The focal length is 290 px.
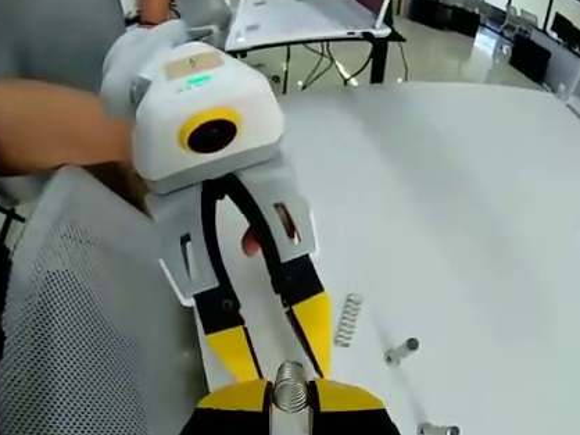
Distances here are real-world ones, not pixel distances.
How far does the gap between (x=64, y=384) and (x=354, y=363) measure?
0.25 m

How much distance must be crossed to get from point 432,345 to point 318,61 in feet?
8.63

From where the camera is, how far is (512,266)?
0.30 metres

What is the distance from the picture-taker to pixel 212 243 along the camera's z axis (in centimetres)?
15.8

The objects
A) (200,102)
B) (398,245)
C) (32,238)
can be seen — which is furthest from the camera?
(398,245)

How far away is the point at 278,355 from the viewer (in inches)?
10.04

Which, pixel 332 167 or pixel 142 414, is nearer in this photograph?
pixel 142 414

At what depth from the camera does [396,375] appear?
0.772 ft

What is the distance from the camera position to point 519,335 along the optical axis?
0.24m

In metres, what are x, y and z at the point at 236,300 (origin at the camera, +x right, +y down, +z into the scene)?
(-0.028, 0.044, 0.149)

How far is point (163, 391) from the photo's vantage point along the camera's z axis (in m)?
0.23

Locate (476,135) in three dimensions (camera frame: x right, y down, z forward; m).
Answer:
(0.359, -0.170, 0.474)

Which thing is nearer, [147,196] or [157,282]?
[147,196]

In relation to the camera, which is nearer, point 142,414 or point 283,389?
point 283,389

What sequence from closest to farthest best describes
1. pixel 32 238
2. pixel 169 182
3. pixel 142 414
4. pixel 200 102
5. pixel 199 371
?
1. pixel 200 102
2. pixel 169 182
3. pixel 32 238
4. pixel 142 414
5. pixel 199 371

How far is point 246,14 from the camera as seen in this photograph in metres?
0.52

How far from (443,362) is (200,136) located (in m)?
0.28

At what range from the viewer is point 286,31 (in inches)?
16.39

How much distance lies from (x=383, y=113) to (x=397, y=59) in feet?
8.80

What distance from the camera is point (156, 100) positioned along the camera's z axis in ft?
0.33

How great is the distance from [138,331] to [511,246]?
460 mm

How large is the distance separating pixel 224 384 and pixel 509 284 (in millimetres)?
349

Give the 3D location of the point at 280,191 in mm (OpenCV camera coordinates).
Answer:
(-5, -15, 163)
